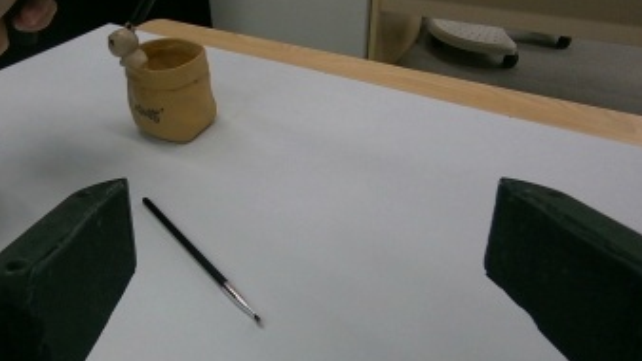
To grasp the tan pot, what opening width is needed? 7.5 centimetres
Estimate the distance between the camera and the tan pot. 36.6 centimetres
